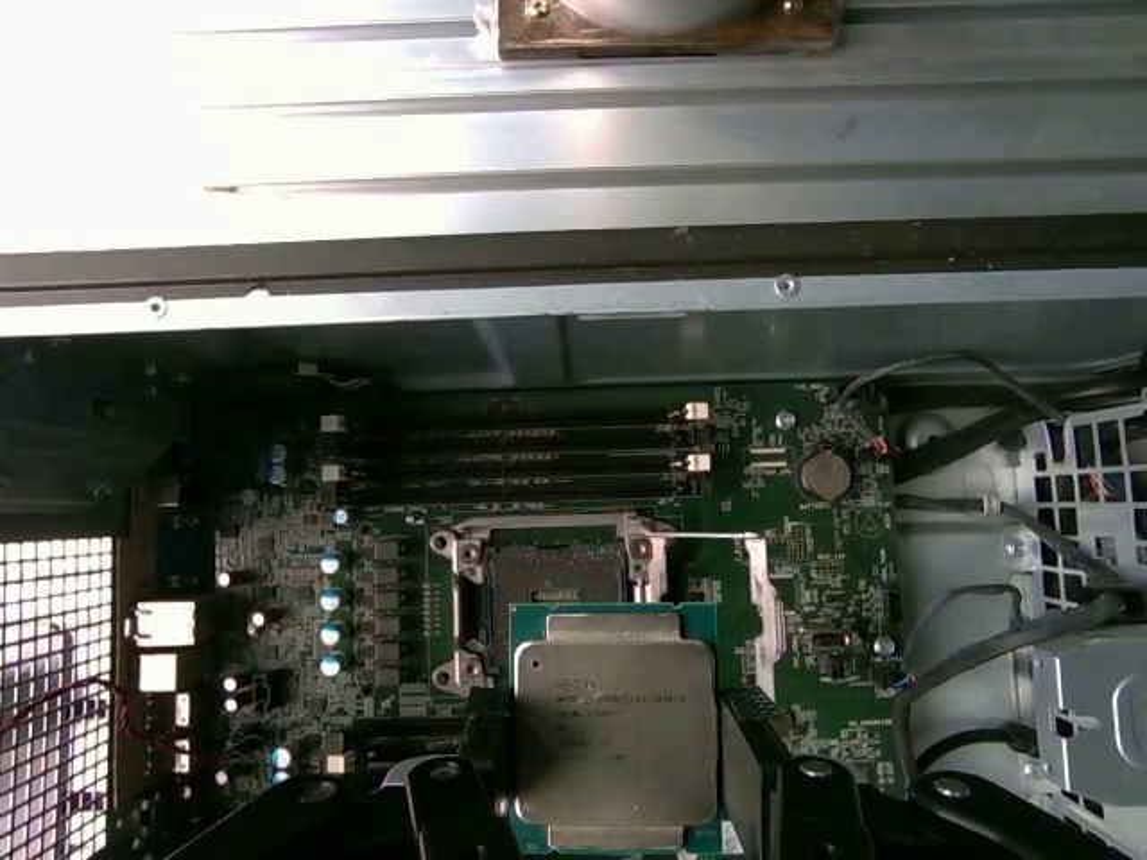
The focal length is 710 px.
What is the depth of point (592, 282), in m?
0.152
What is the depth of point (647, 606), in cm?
16.2
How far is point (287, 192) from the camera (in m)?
0.326
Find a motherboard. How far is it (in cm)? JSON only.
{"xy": [391, 533], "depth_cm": 29.8}
